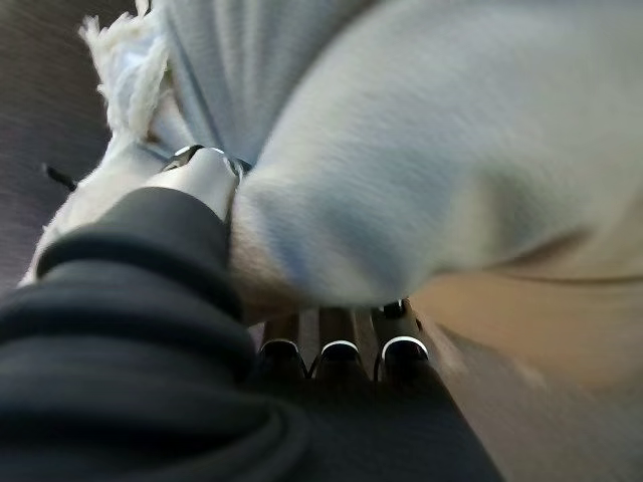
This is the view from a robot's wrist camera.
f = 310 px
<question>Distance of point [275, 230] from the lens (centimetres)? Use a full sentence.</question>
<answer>From the lens, point [275, 230] is about 6.5 cm away.</answer>
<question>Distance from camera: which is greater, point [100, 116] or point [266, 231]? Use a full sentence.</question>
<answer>In terms of distance to the camera, between point [100, 116] and point [266, 231] the larger belongs to point [100, 116].</answer>
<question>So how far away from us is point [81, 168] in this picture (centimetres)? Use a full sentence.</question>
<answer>Measured from the camera, point [81, 168] is 67.0 cm away.</answer>
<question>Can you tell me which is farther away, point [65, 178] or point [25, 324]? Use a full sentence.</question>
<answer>Of point [65, 178] and point [25, 324], the one farther from the camera is point [65, 178].</answer>
